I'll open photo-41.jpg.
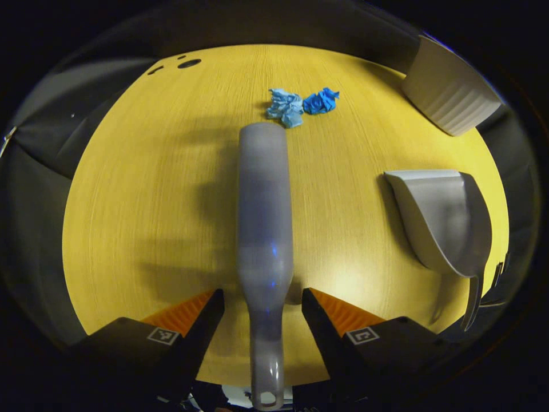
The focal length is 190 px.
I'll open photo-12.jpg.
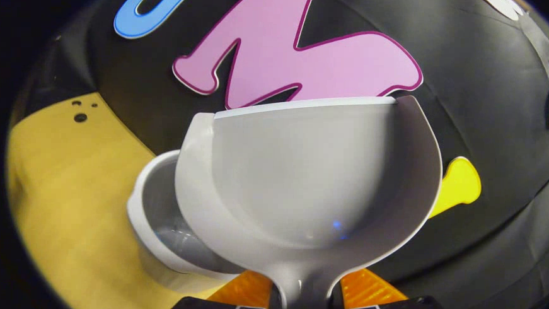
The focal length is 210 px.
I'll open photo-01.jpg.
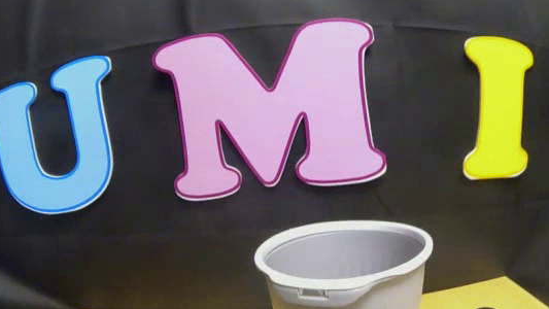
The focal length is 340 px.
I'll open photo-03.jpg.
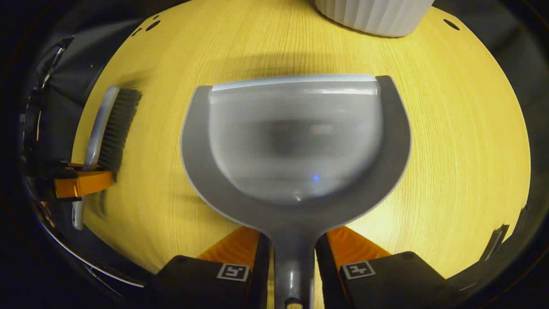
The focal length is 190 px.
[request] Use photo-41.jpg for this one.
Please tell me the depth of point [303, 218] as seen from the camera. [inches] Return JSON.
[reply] {"estimate_in": 6.4}
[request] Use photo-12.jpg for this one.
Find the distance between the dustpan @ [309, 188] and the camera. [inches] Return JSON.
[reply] {"estimate_in": 5.9}
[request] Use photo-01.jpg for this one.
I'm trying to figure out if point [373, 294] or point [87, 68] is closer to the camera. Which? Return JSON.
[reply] {"estimate": "point [373, 294]"}
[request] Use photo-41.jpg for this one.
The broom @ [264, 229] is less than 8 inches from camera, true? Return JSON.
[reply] {"estimate": true}
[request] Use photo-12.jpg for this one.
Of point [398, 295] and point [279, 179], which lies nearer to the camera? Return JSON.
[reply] {"estimate": "point [398, 295]"}
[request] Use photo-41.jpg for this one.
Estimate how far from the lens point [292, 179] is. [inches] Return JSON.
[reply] {"estimate_in": 6.8}
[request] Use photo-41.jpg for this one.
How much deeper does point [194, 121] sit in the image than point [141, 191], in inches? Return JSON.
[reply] {"estimate_in": 1.0}
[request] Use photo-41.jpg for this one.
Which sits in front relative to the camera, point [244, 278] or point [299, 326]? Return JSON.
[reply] {"estimate": "point [244, 278]"}
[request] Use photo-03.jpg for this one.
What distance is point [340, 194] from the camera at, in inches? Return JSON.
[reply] {"estimate_in": 5.7}
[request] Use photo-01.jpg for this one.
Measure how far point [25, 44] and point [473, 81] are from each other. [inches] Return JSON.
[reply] {"estimate_in": 31.6}
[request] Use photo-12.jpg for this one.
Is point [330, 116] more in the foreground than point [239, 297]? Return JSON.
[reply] {"estimate": false}
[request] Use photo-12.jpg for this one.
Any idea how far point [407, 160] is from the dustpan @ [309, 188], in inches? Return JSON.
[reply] {"estimate_in": 3.3}
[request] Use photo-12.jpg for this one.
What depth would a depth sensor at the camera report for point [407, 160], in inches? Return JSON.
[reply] {"estimate_in": 5.4}
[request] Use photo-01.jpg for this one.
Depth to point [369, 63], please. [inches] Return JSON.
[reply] {"estimate_in": 18.6}
